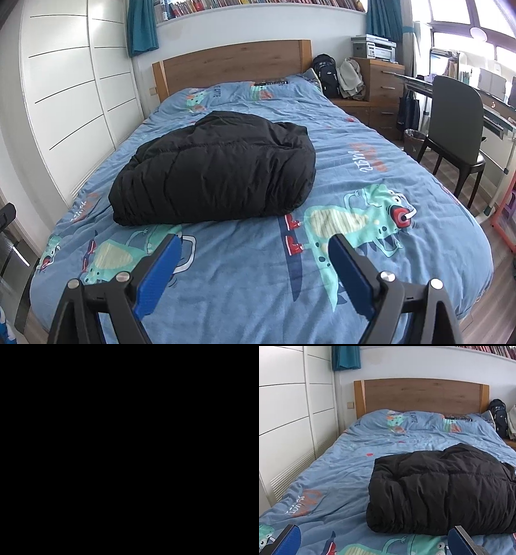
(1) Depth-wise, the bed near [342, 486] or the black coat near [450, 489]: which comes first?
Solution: black coat
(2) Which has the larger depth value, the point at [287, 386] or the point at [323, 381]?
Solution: point at [323, 381]
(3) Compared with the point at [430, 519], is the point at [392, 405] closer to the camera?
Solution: No
